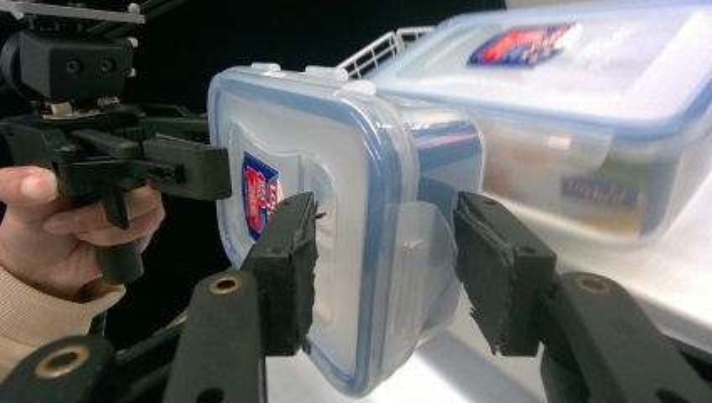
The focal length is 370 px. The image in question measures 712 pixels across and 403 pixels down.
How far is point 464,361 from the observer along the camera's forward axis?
35.7 centimetres

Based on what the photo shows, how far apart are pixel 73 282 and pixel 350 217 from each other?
0.886ft

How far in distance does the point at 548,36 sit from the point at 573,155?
3.56 inches

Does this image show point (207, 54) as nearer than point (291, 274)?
No

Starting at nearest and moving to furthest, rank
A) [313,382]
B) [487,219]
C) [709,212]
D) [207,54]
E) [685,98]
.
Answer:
[487,219]
[685,98]
[709,212]
[313,382]
[207,54]

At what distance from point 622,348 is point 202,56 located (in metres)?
1.16

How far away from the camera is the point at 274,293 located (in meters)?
0.07

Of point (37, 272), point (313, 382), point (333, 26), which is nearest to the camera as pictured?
point (37, 272)

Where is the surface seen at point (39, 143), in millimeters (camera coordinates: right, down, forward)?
(-152, -29, 175)

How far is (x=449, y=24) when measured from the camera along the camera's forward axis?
0.28m

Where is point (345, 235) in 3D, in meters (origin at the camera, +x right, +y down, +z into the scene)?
(-0.003, 0.009, 0.100)

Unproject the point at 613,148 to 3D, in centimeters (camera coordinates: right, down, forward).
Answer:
(9.9, -2.1, 13.8)

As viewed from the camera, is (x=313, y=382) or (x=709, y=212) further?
(x=313, y=382)

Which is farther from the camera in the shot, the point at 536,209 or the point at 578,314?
the point at 536,209

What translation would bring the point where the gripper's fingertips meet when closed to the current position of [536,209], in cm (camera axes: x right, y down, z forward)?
(8.9, -0.5, 8.3)

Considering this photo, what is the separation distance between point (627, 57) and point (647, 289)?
0.336 feet

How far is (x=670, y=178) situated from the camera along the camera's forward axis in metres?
0.14

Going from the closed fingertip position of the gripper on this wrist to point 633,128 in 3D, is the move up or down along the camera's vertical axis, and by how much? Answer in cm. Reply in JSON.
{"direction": "up", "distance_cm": 3.6}

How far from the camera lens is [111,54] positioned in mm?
214

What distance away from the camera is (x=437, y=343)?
38.2cm

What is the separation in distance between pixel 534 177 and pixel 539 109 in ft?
0.12

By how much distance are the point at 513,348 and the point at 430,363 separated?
32.2cm

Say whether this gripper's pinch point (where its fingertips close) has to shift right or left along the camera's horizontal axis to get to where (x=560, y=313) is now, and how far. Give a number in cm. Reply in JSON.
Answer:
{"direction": "right", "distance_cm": 3.0}

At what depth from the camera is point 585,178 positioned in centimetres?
16.0

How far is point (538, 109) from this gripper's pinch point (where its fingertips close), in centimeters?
9.7

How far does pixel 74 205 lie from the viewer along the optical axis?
22.5 cm

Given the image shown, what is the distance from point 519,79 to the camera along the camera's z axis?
18.0 cm
